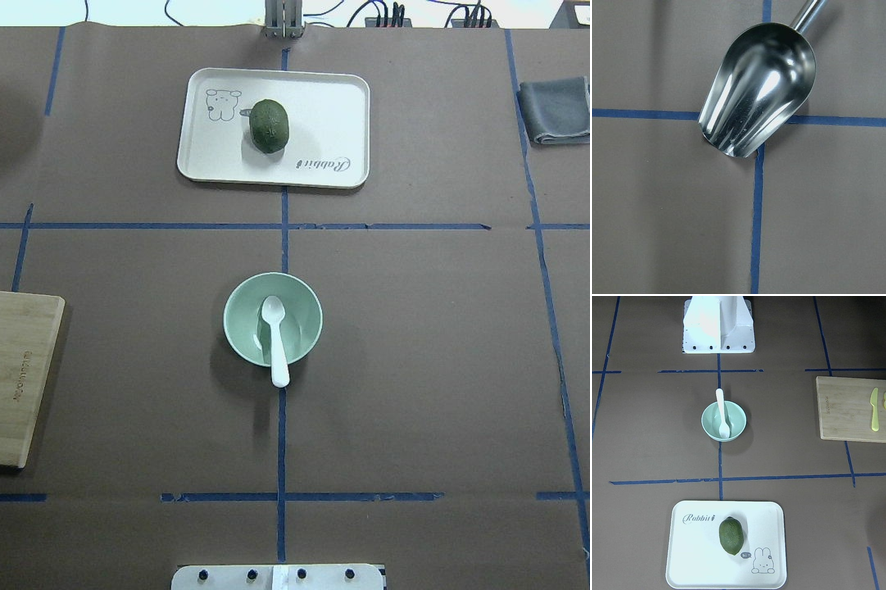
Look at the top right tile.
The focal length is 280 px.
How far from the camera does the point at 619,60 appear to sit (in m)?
0.345

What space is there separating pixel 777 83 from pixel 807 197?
0.133 m

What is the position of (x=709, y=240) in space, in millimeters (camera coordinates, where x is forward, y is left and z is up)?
(330, 34, -110)

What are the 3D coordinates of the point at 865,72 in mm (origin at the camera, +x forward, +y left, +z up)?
(328, -145, 85)

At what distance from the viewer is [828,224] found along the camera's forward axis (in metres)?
0.324

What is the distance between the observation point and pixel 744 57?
30.7 centimetres

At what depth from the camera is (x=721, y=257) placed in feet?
1.078

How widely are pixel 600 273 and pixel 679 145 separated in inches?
7.12

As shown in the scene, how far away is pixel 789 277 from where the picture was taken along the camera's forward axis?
32.4cm

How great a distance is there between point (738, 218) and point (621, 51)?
0.817ft

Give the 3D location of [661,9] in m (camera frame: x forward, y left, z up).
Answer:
(0.345, 0.095, 0.168)

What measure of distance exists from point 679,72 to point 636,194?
0.155m

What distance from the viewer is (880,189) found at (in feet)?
1.058

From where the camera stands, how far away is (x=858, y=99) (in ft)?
1.075

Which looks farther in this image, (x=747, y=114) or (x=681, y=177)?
(x=681, y=177)

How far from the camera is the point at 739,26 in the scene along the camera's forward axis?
339mm

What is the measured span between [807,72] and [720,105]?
9.8 cm

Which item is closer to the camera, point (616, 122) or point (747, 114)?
point (747, 114)

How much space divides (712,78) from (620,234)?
8.53 inches

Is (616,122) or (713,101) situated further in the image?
(616,122)

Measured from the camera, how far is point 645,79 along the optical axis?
13.48 inches
